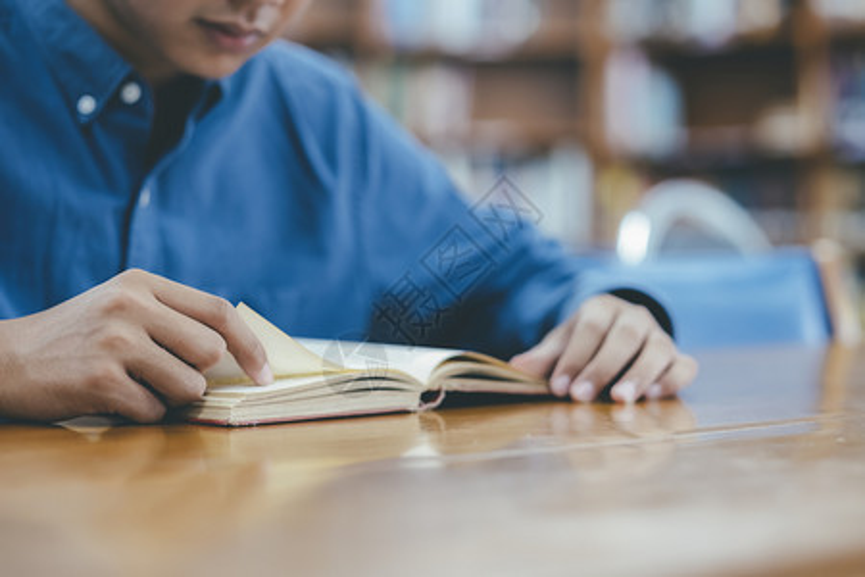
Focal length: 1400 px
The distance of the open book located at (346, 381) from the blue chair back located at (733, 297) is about 100 cm.
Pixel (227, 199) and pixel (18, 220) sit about 24 cm from each other.
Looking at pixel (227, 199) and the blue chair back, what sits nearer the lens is pixel (227, 199).
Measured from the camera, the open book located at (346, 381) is 107 cm away.
